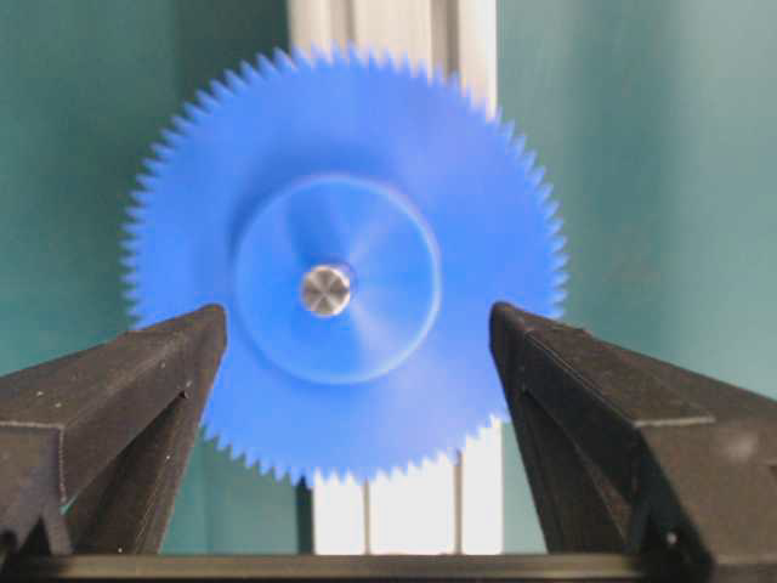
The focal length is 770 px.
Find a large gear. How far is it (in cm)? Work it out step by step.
Position in the image: (346, 273)
Edge pixels: (232, 73), (462, 443)
Apparent span = √((462 − 232)² + (443 − 73)²) = 436 px
Real span ≈ 10.8 cm
Distance = focal length × real span ÷ apparent span = 770 × 10.8 ÷ 436 = 19.1 cm
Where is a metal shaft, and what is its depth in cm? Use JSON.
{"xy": [325, 292], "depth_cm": 17.4}
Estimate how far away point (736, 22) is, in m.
0.22
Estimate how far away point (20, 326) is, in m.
0.25
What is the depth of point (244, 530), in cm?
25.8
